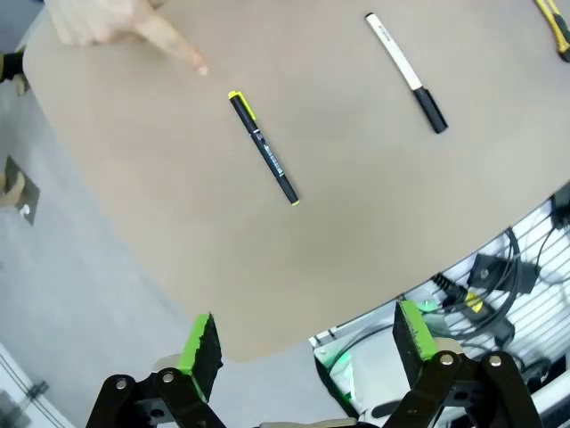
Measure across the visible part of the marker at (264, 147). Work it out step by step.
Actual size ~ 13.4 cm
Endpoints: (232, 91), (296, 203)
Apparent size = sqrt((296 - 232)**2 + (203 - 91)**2) = 129 px
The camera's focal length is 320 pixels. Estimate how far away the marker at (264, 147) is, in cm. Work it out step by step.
Depth = focal length * actual size / apparent size = 320 * 13.4 / 129 = 33.2 cm
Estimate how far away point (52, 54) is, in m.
0.328
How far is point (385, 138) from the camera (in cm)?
30.7
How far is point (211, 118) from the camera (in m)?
0.327
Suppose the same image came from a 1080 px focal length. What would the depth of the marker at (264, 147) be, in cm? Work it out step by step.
Depth = focal length * actual size / apparent size = 1080 * 13.4 / 129 = 112.2 cm
